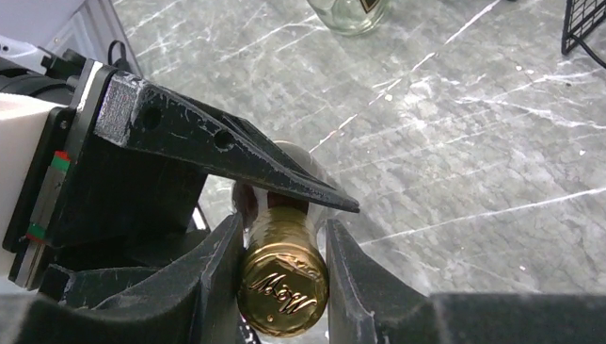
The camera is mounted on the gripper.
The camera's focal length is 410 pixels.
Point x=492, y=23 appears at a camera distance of 40 centimeters.
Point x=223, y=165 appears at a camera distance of 16 centimeters.
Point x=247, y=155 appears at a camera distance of 16 centimeters.
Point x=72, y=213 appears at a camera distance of 13 centimeters.
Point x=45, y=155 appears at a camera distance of 13 centimeters.
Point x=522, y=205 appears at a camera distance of 35 centimeters.
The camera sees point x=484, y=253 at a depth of 35 centimeters.
